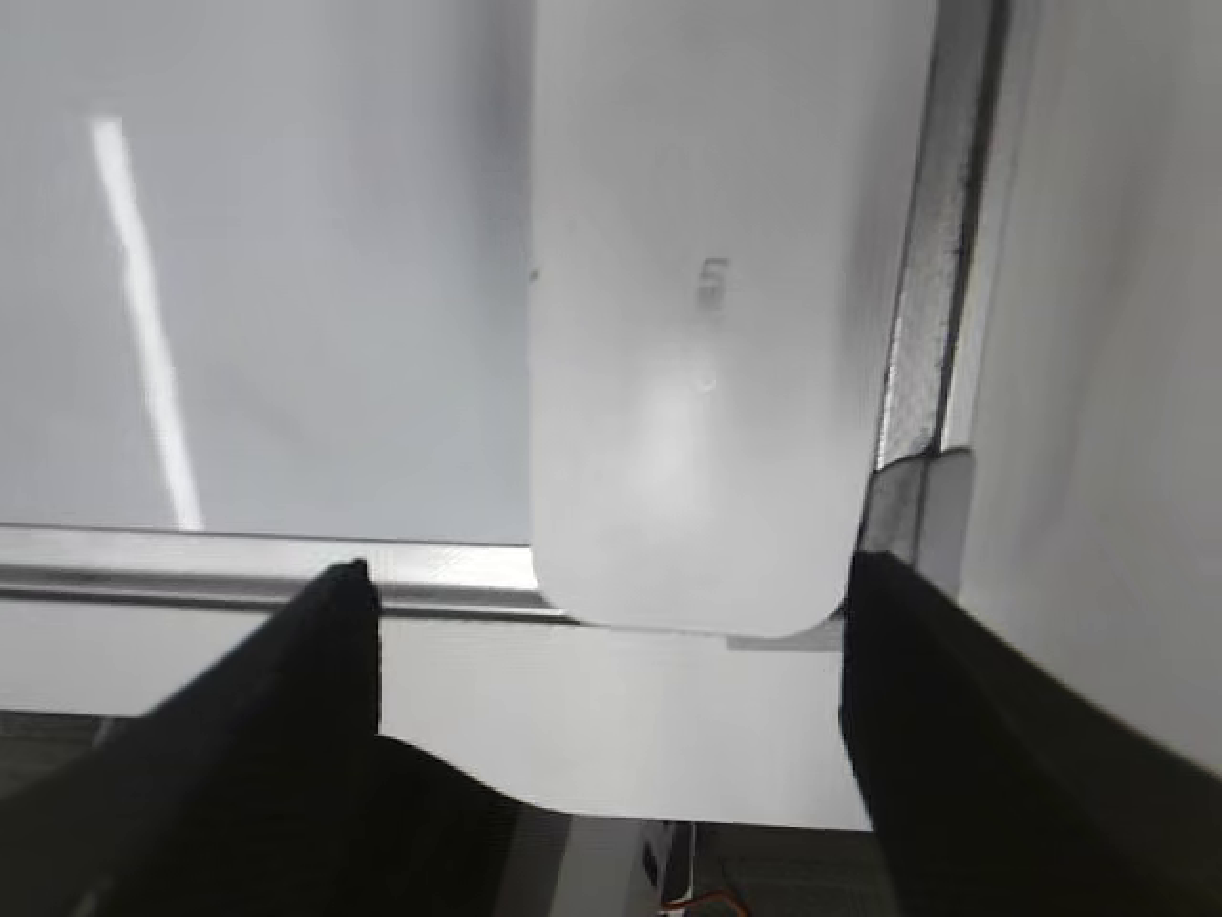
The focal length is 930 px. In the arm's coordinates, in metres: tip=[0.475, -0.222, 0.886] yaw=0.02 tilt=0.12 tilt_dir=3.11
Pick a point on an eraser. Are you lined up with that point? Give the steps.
Eraser: pixel (705, 323)
Spot straight below the gripper: (636, 445)
Gap right in the picture: about 0.011 m
Gap up in the picture: about 0.023 m
Picture right, in the arm's axes = (cos(yaw), sin(yaw)) = (cos(0.02), sin(0.02)) = (1.000, 0.020)
Picture up, in the arm's axes = (-sin(yaw), cos(yaw)) = (-0.020, 1.000)
Move = gap right * picture right + gap up * picture up = 0.011 * (1.000, 0.020) + 0.023 * (-0.020, 1.000) = (0.011, 0.023) m
Goal = tip + move = (0.475, -0.222) + (0.011, 0.023) = (0.486, -0.199) m
Distance to move = sqrt(0.011^2 + 0.023^2) = 0.025 m
Lined up (within 0.02 m)? 0.025 >= 0.02, so no
